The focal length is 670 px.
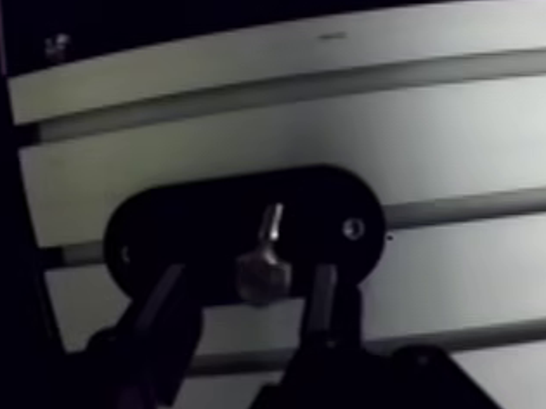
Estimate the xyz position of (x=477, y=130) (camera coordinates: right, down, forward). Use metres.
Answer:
(0.071, -0.026, 0.225)

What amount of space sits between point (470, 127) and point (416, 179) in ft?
0.087

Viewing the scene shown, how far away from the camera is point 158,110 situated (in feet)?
0.814

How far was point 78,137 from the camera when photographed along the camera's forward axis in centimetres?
25.1

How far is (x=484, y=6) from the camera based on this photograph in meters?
0.217

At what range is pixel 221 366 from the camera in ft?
0.855

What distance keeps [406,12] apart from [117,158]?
11.9 cm

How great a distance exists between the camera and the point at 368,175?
234 mm

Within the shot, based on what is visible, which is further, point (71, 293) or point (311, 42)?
point (71, 293)

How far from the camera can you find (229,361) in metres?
0.260

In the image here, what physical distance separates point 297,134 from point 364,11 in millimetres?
50

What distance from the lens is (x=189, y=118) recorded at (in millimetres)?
241

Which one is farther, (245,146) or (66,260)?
(66,260)

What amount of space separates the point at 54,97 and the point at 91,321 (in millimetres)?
90

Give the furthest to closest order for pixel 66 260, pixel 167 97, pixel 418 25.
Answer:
pixel 66 260
pixel 167 97
pixel 418 25

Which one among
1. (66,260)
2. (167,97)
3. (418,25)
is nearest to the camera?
(418,25)

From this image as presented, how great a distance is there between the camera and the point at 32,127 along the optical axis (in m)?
0.259

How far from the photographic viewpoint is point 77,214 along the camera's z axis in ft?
0.836

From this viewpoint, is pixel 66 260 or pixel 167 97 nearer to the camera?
pixel 167 97

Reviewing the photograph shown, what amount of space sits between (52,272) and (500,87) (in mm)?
187

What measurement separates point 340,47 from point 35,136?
0.128m

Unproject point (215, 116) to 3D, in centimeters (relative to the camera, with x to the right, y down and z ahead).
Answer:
(-2.1, -3.2, 23.9)

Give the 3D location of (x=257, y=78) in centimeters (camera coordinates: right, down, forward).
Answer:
(-0.6, -4.5, 23.5)
